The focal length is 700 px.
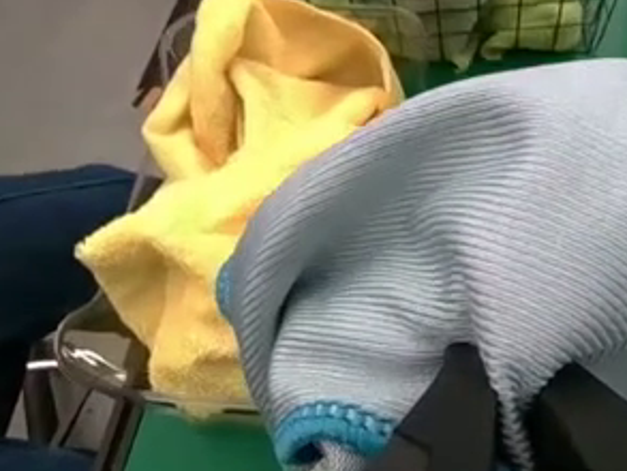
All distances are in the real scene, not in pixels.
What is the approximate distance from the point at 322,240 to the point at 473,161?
0.03 metres

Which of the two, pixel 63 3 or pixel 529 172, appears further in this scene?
pixel 63 3

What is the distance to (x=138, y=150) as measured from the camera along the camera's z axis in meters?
1.68

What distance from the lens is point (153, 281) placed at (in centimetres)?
34.6

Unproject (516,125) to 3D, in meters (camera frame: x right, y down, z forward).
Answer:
(0.030, -0.016, 0.100)

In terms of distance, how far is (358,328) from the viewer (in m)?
0.11

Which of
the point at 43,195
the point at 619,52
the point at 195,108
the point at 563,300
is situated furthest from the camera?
the point at 43,195

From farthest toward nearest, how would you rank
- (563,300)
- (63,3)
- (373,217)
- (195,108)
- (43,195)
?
1. (63,3)
2. (43,195)
3. (195,108)
4. (373,217)
5. (563,300)

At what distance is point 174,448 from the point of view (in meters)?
0.43

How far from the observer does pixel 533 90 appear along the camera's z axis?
0.10 metres

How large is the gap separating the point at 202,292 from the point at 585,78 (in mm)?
245

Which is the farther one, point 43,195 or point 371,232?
point 43,195

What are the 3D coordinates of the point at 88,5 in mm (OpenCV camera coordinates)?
(-579, -605, 1993)

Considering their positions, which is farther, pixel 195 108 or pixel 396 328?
pixel 195 108

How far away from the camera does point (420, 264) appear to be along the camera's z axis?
10.5cm

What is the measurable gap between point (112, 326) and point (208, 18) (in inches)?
6.94

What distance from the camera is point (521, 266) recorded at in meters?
0.09

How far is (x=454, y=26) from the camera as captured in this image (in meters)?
0.50

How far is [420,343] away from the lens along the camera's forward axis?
103 millimetres

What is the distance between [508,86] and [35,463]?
1.981 feet

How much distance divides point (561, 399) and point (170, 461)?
0.38 metres

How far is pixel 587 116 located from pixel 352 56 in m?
0.34

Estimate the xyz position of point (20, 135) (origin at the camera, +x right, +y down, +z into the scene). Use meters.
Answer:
(-0.676, -0.231, 1.786)
